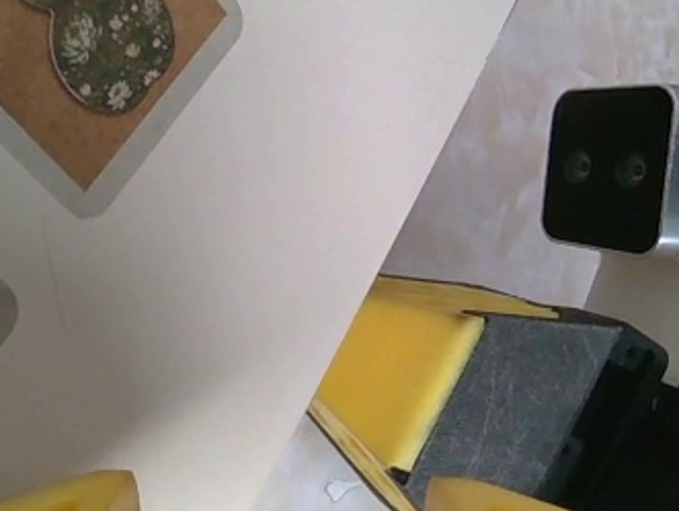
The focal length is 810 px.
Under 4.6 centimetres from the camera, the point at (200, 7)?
No
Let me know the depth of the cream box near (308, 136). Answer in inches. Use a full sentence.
The camera is separated from the cream box near (308, 136) by 4.9 inches.
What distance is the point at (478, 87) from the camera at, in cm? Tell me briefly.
The point at (478, 87) is at a depth of 31.7 centimetres.
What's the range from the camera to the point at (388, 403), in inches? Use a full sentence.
The point at (388, 403) has a depth from the camera of 6.1 inches.
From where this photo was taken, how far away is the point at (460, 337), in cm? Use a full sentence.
From the viewpoint of this photo, the point at (460, 337) is 15.5 centimetres away.
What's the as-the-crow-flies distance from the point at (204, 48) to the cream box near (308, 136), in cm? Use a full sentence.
A straight line from the point at (204, 48) to the cream box near (308, 136) would be 2.3 centimetres long.
